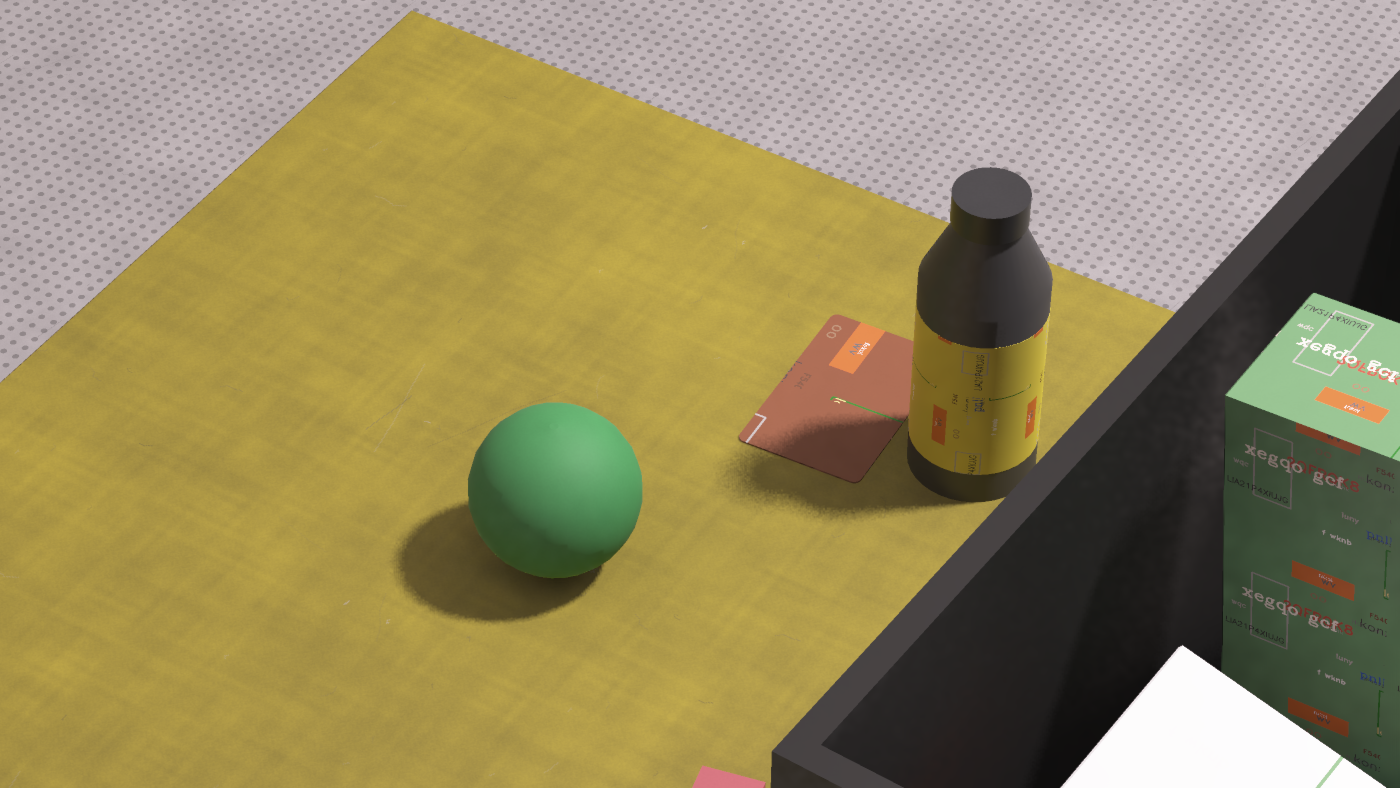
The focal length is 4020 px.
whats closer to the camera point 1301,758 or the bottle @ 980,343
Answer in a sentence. Of point 1301,758 and the bottle @ 980,343, the one in front from the camera's view is point 1301,758.
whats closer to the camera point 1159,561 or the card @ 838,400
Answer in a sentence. Of point 1159,561 and the card @ 838,400, the one in front from the camera's view is point 1159,561.
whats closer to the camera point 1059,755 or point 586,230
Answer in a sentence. Of point 1059,755 and point 586,230, the one in front from the camera's view is point 1059,755.
